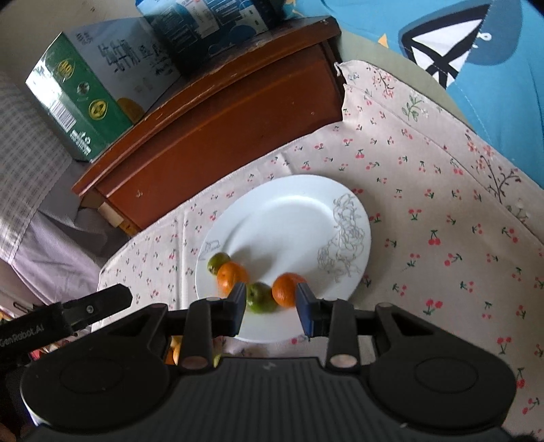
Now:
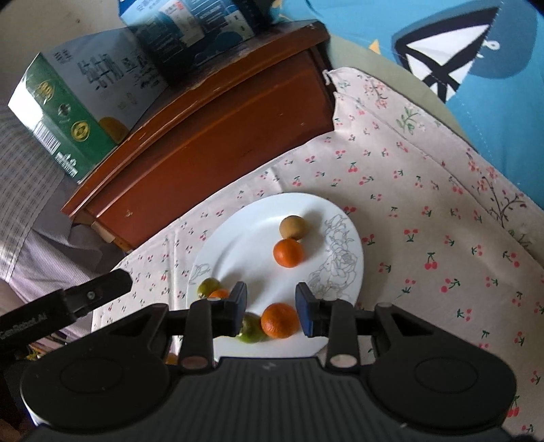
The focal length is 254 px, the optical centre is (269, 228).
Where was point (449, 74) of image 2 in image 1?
[449, 63]
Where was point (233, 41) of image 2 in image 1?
[247, 35]
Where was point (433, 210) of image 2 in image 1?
[436, 192]
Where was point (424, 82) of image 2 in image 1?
[427, 71]
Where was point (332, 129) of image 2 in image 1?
[340, 119]
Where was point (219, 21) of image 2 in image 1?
[234, 14]
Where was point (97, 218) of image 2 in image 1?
[107, 197]
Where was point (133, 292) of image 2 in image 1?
[139, 272]
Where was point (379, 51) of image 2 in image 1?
[387, 44]
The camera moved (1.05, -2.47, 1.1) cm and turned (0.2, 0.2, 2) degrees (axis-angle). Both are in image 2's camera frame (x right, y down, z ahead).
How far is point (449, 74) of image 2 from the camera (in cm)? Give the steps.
In image 1: (449, 63)
Lens distortion: too large to triangulate
Estimated depth ≈ 10.8 cm
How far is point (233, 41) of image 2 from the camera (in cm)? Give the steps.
In image 1: (247, 35)
Lens distortion: too large to triangulate
Estimated depth ≈ 39.0 cm
